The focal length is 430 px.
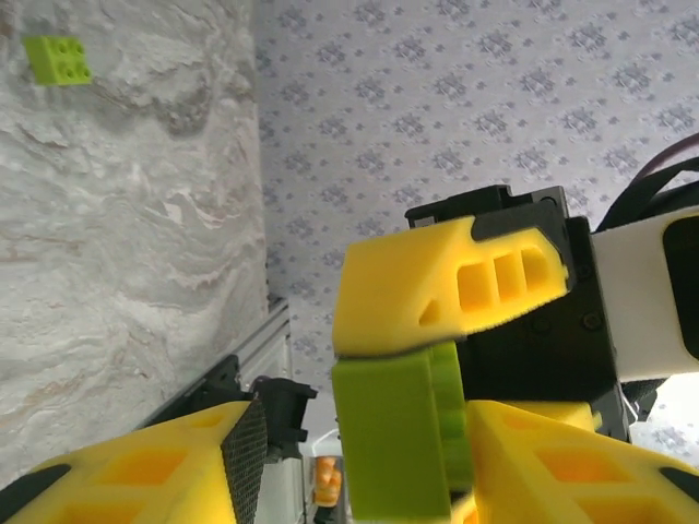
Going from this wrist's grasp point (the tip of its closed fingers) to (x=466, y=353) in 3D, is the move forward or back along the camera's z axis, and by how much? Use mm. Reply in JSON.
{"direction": "forward", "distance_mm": 62}

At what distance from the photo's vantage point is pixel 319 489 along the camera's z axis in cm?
103.8

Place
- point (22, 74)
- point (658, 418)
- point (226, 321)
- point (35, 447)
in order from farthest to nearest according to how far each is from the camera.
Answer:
1. point (658, 418)
2. point (226, 321)
3. point (35, 447)
4. point (22, 74)

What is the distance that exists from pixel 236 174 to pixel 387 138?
0.854ft

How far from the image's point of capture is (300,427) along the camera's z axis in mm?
462

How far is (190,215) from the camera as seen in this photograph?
50.2cm

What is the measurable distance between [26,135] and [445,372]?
35.1 cm

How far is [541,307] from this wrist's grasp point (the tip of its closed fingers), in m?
0.08

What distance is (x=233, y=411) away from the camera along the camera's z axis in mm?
83

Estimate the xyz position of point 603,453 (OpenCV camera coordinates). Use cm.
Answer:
(3.9, 3.0, 6.6)

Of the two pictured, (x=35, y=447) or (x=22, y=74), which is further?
(x=35, y=447)

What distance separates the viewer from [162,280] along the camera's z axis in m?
0.46

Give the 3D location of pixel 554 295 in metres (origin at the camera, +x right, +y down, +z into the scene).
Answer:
(0.053, 0.009, 0.113)

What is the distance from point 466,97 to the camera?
0.67 meters

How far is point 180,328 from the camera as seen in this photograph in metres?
0.49

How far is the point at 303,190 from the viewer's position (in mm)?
766

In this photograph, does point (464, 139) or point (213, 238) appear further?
point (464, 139)

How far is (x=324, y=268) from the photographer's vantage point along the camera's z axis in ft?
2.60

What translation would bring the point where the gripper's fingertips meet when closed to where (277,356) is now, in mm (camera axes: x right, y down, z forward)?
(-142, 137, 693)

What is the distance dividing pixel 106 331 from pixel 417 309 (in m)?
0.38

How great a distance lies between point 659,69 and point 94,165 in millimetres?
730

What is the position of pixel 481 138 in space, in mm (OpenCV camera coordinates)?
(202, -199, 683)

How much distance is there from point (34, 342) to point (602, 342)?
0.37m

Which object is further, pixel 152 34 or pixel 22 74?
pixel 152 34

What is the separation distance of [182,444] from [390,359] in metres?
0.04

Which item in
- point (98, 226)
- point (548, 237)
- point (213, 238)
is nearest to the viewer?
point (548, 237)

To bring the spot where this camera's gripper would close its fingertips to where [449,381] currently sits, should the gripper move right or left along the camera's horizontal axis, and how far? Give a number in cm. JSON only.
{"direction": "right", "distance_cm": 1.8}
